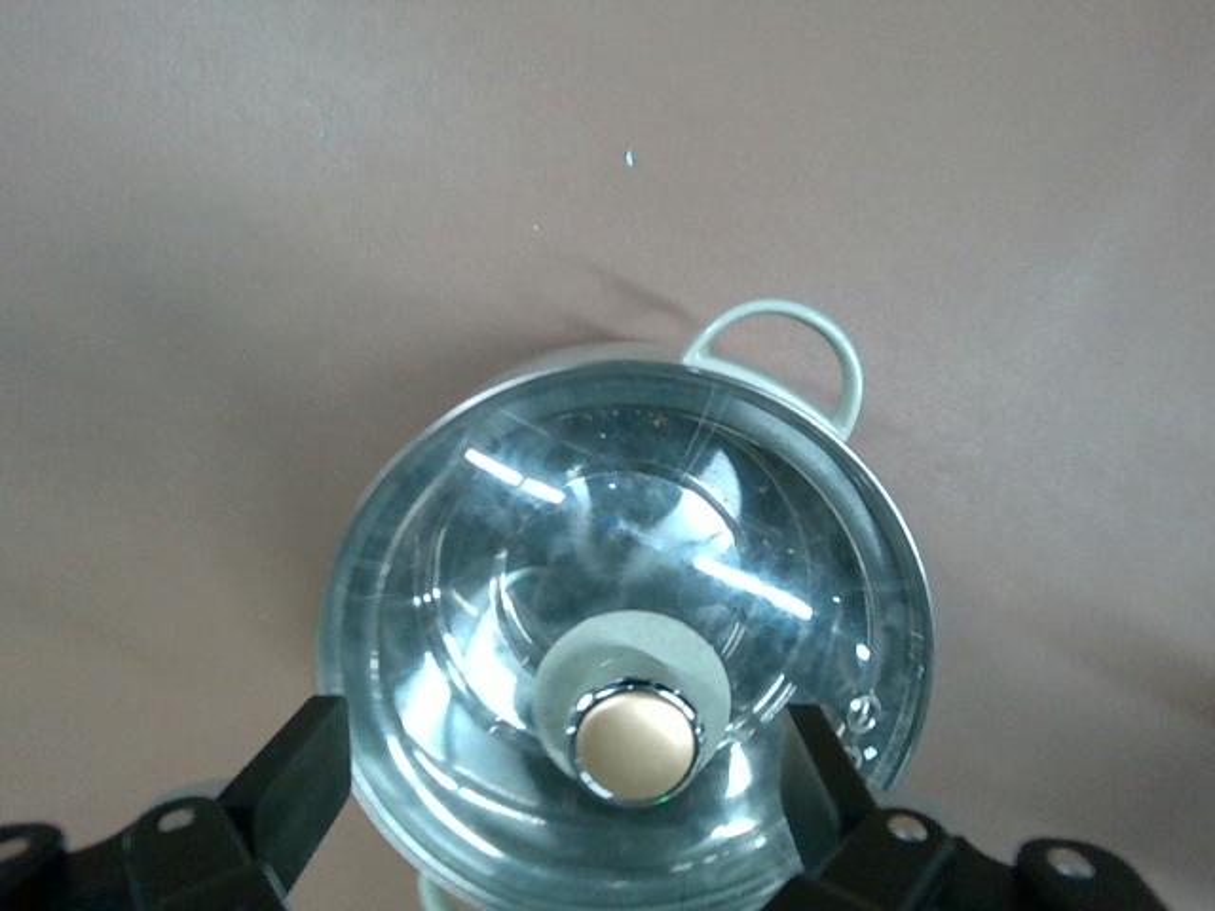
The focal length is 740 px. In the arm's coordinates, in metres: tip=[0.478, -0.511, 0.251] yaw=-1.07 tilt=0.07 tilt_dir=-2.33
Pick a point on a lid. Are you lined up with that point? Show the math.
Lid: pixel (572, 498)
Going straight down, the gripper lands at: (585, 504)
Error right in the picture: about -0.004 m
Error up in the picture: about 0.020 m
Picture right, in the arm's axes = (cos(yaw), sin(yaw)) = (cos(-1.07), sin(-1.07)) = (0.480, -0.877)
Picture up, in the arm's axes = (-sin(yaw), cos(yaw)) = (0.877, 0.480)
Move = error right * picture right + error up * picture up = -0.004 * (0.480, -0.877) + 0.020 * (0.877, 0.480) = (0.016, 0.013) m
New position = tip + move = (0.478, -0.511) + (0.016, 0.013) = (0.494, -0.498) m
Distance to move = sqrt(0.016^2 + 0.013^2) = 0.021 m
Lined up (within 0.02 m)? 0.021 >= 0.02, so no
